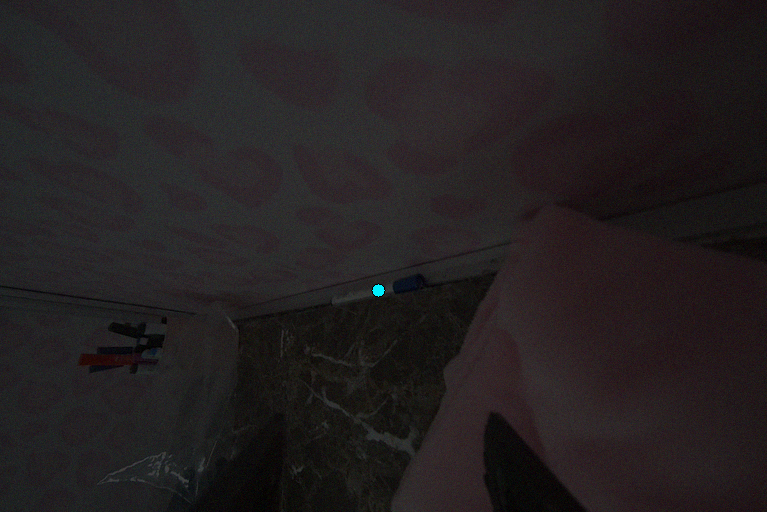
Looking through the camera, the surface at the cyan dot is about 13 inches away.
